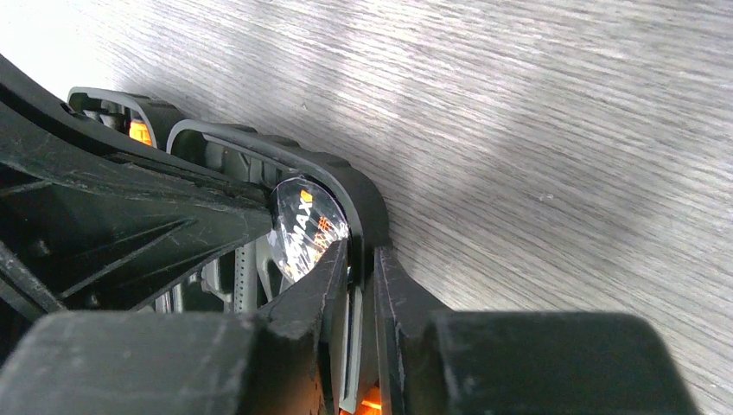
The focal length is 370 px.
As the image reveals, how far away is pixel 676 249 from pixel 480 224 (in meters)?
0.059

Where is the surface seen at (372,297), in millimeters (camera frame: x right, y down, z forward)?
(1, 35, 149)

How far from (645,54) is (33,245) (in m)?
0.189

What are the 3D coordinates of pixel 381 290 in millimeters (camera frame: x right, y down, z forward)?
(3, 21, 97)

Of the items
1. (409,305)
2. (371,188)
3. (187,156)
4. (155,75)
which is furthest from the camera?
(155,75)

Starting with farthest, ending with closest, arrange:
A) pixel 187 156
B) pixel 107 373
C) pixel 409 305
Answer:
pixel 187 156 > pixel 409 305 > pixel 107 373

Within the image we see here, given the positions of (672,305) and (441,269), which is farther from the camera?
(441,269)

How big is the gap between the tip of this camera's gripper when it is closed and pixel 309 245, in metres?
0.023

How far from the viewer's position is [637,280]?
11.7 cm

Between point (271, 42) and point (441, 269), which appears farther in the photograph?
point (271, 42)

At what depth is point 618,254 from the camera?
11.8 cm

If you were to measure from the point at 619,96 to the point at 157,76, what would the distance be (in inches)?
10.84

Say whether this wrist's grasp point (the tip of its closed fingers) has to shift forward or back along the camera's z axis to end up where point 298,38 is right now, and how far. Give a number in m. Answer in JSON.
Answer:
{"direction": "forward", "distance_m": 0.028}

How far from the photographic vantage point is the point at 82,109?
280 mm

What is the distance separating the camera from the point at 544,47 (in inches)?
4.64

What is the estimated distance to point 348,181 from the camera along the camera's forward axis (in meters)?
0.146

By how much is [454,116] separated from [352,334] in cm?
9.4

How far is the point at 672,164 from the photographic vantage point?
0.347 feet

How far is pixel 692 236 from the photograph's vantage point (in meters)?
0.106

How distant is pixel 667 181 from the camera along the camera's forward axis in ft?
0.351

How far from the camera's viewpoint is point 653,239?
11.2 centimetres

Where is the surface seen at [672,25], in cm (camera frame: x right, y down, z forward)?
(8.1, -4.9, 9.9)

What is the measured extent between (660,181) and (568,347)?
0.104 meters

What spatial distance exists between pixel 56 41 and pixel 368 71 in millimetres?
374

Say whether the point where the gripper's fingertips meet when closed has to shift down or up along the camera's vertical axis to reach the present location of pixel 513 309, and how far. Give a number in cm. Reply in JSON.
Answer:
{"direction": "down", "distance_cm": 2.3}

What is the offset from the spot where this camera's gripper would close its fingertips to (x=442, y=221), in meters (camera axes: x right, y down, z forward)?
(0.033, -0.012, 0.004)

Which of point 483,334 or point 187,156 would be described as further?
point 187,156
